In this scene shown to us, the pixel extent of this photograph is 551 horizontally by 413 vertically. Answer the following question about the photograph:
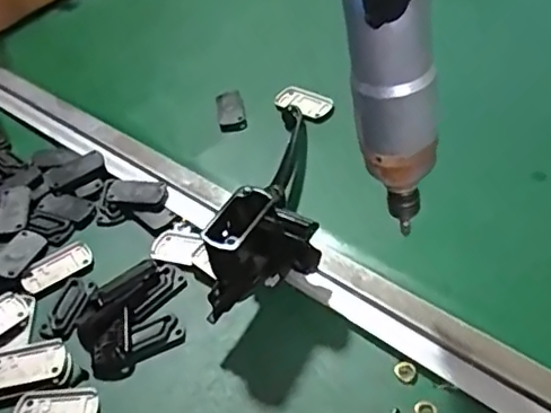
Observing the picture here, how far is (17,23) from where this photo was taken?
74.9 cm

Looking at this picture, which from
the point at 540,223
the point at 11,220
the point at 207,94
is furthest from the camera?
the point at 207,94

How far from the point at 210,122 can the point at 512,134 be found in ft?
0.833

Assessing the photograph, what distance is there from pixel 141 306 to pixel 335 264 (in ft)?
0.449

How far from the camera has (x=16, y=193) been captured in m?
0.522

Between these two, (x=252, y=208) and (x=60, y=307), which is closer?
(x=252, y=208)

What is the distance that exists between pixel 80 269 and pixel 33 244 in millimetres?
47

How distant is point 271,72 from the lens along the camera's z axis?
24.94 inches

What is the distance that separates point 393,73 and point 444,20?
0.296 meters

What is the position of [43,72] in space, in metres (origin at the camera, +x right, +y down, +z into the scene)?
(-0.249, -0.143, 0.686)

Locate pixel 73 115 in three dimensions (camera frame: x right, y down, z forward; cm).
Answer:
(-19.5, -8.8, 61.7)

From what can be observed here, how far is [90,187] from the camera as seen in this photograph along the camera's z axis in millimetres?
531

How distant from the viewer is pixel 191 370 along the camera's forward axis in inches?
16.12

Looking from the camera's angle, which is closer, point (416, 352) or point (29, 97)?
point (416, 352)

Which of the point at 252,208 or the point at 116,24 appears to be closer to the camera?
the point at 252,208

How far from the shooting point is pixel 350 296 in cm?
42.1

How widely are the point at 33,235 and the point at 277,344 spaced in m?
0.218

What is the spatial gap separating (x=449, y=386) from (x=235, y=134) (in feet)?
0.934

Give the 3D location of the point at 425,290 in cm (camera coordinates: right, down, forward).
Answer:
(10.0, 5.6, 42.2)

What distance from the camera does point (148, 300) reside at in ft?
1.454

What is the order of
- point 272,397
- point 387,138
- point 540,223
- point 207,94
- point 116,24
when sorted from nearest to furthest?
point 387,138
point 272,397
point 540,223
point 207,94
point 116,24

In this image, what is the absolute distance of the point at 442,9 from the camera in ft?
1.853

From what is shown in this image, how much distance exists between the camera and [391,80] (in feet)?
0.942
